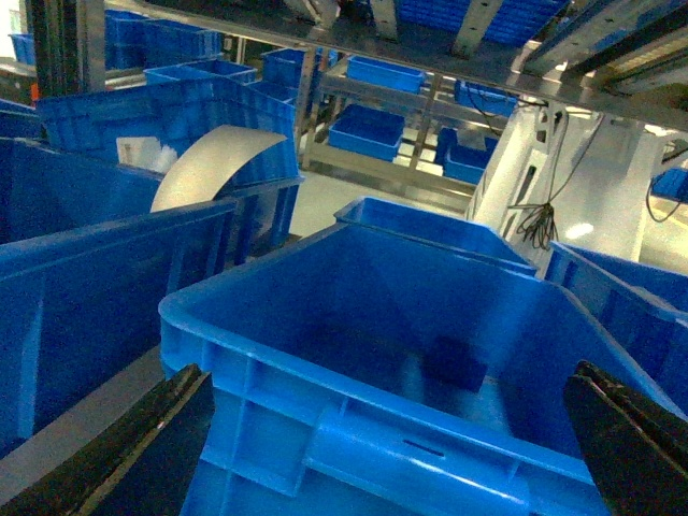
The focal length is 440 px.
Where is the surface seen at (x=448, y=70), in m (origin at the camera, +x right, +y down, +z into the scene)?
(0.184, -0.389, 0.842)

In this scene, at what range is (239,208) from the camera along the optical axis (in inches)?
28.37

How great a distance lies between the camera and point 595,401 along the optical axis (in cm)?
9.3

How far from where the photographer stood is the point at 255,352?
0.717 ft

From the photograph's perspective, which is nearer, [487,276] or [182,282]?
[182,282]

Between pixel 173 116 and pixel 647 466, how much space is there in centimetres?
71.2

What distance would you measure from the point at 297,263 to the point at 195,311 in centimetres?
18.9

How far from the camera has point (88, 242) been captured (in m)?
0.321

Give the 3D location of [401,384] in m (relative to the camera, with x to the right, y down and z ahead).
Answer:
(0.060, 0.148, 0.550)

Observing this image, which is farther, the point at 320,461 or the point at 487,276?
the point at 487,276

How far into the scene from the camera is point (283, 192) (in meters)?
0.947

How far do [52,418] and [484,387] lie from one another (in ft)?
1.579

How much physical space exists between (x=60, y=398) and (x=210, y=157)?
360 mm

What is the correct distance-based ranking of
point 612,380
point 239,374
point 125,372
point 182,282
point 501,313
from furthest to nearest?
point 501,313 → point 182,282 → point 125,372 → point 239,374 → point 612,380

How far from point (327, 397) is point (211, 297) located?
112 millimetres

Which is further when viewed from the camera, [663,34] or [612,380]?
[663,34]

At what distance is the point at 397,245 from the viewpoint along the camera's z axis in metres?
0.620

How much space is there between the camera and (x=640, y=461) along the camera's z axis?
78 mm

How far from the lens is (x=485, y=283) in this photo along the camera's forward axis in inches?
23.56

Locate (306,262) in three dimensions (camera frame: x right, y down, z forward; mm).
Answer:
(-53, -6, 482)

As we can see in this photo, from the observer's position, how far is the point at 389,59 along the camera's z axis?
0.867m

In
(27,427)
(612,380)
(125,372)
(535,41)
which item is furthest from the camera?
(535,41)
